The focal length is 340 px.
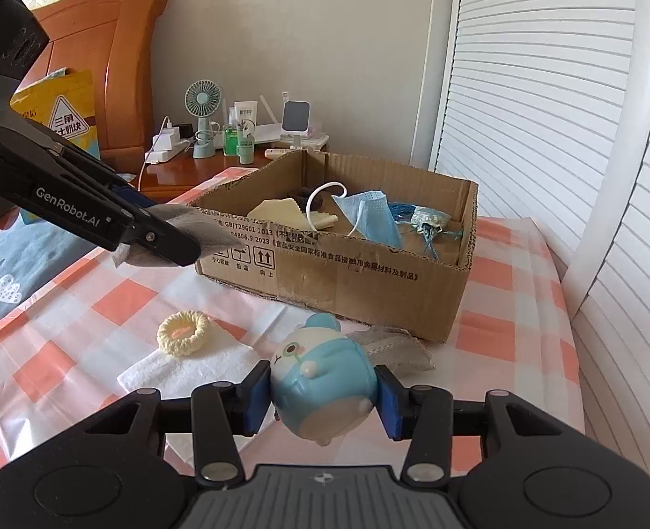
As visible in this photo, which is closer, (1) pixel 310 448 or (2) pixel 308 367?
(2) pixel 308 367

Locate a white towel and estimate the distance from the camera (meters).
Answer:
(186, 372), 0.235 meters

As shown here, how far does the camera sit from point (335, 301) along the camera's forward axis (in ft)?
0.950

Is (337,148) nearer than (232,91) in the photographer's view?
No

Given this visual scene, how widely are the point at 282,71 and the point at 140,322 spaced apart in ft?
2.980

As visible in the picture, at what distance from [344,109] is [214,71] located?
0.422 m

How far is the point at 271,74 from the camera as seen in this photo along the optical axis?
0.936m

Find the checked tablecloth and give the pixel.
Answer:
[78, 325]

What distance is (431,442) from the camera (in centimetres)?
6.5

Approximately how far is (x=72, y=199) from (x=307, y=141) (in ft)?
2.729

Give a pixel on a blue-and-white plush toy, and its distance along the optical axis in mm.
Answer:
(324,386), 112 mm

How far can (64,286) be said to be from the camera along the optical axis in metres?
0.313

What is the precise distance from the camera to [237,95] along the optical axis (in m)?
0.967

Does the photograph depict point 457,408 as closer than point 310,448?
Yes

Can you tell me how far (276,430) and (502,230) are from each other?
0.415m

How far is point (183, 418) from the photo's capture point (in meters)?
0.081

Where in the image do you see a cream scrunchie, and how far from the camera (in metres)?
[182,334], 0.260 metres

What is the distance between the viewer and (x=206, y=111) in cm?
81.4

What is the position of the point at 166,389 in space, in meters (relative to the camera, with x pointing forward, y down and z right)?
(0.220, 0.087, -0.114)

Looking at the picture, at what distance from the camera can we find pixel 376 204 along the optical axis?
0.862 ft

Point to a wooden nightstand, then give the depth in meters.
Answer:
[186,174], 0.755 meters

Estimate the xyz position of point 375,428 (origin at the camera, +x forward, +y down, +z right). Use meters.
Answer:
(0.212, 0.108, 0.034)
